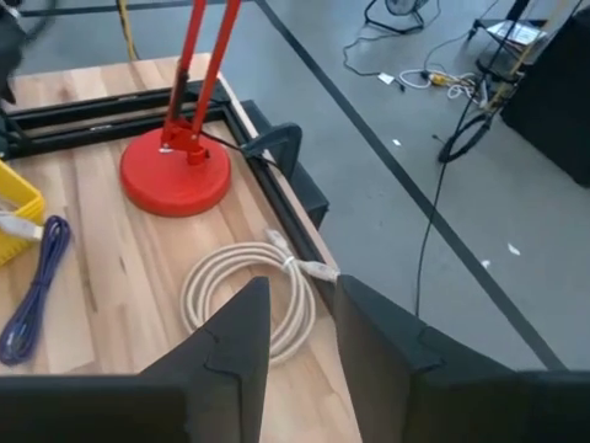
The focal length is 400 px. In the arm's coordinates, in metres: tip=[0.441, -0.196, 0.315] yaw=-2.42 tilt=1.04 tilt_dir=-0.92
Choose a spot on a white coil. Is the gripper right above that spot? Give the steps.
White coil: pixel (298, 303)
Spot straight below the gripper: below the image
Gap right in the image: about 0.059 m
Gap up in the image: about 0.153 m
Image right, in the arm's axes = (cos(yaw), sin(yaw)) = (cos(-2.42), sin(-2.42)) = (-0.751, -0.661)
Image up, in the arm's axes = (-sin(yaw), cos(yaw)) = (0.661, -0.751)
Move = gap right * image right + gap up * image up = 0.059 * (-0.751, -0.661) + 0.153 * (0.661, -0.751) = (0.057, -0.154) m
Target = tip + move = (0.441, -0.196) + (0.057, -0.154) = (0.498, -0.350) m
Distance to move = sqrt(0.057^2 + (-0.154)^2) = 0.164 m
Lined up (within 0.02 m)? 0.164 >= 0.02, so no
